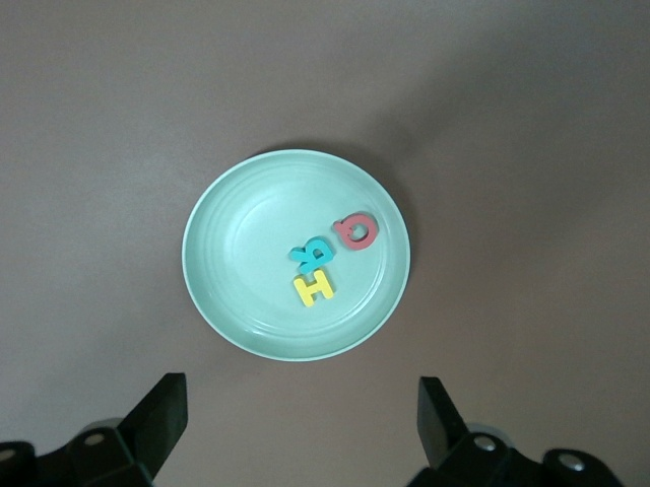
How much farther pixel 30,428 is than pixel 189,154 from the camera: 3.5 inches.
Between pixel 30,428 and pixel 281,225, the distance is 14.3 inches.
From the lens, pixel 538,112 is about 13.3 inches away.
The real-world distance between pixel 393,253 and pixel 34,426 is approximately 16.9 inches.
